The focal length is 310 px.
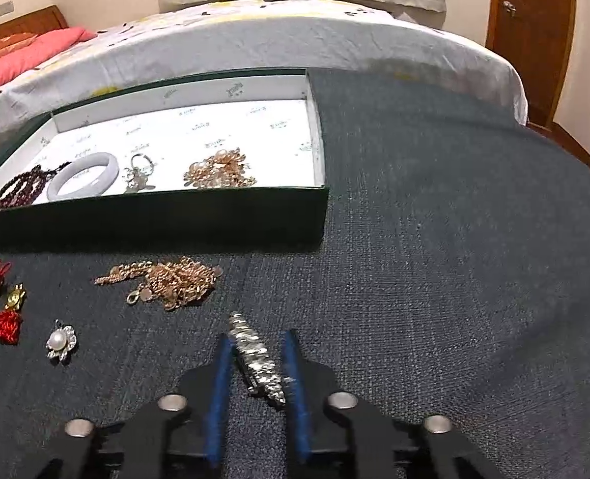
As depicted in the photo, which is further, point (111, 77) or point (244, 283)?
point (111, 77)

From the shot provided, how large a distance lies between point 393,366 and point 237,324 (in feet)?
0.223

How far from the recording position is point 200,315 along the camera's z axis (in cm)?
13.5

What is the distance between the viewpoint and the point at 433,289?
145 millimetres

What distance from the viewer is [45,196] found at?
20.6 cm

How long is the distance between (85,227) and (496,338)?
0.233 metres

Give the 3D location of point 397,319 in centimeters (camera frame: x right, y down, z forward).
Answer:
(4.7, 3.5, 13.3)

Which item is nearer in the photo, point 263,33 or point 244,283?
point 244,283

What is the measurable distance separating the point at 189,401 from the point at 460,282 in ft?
0.456

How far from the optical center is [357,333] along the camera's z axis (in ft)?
0.422

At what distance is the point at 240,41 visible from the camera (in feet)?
1.488

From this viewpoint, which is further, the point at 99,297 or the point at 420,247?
the point at 420,247

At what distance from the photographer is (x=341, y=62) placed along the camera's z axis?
1.527 ft

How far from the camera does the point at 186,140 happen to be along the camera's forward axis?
0.249m

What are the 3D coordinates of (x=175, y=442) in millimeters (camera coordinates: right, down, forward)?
(-27, 48, 58)

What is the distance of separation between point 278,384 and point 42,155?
360 millimetres

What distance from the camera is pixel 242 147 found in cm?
23.4

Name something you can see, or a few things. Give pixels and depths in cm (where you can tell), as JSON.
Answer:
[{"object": "green tray", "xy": [141, 221], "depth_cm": 15.4}, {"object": "red tassel", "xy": [9, 316], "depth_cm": 11.6}, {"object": "pearl flower charm", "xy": [62, 340], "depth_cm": 11.4}, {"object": "gold chain", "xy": [164, 281]}, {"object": "silver rhinestone brooch", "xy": [257, 365], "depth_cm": 11.2}]
